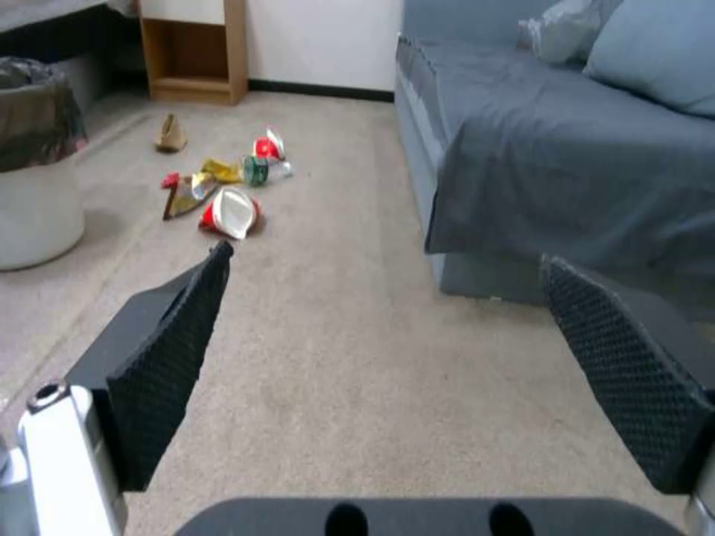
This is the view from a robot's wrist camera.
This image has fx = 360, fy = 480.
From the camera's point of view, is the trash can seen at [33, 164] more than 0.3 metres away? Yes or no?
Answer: Yes.
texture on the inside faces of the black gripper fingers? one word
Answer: bumpy
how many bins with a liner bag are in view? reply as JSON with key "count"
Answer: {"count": 1}
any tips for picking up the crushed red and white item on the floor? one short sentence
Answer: Close gently around its sides, since it's crumpled and could deform further or slip.
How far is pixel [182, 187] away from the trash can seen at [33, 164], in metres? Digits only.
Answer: 0.307
